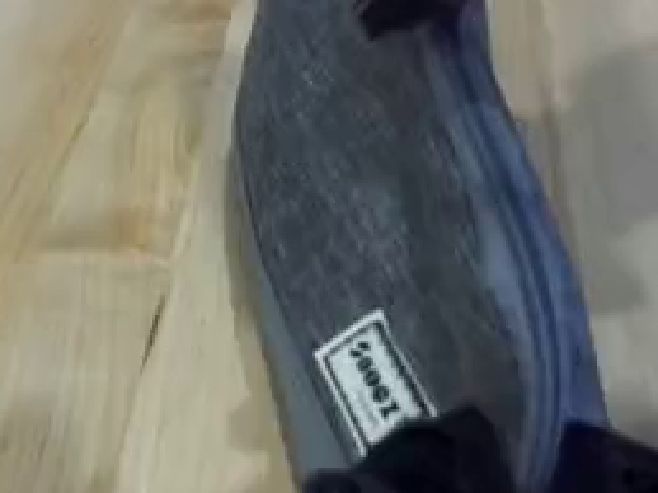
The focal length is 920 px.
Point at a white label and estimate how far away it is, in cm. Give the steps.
Pixel: (372, 377)
Endpoints: (331, 401), (405, 363)
Apparent size = √((405 − 331)² + (401 − 363)²) = 83 px
Physical size ≈ 2.1 cm
Depth = focal length × physical size / apparent size = 920 × 2.1 / 83 = 23.3 cm
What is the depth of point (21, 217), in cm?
32.4
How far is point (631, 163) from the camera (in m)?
0.342
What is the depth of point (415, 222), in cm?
22.1
